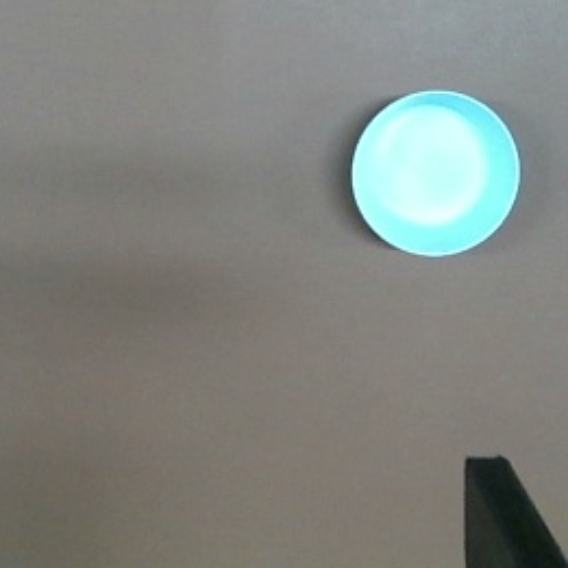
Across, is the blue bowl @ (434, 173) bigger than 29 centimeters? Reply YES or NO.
NO.
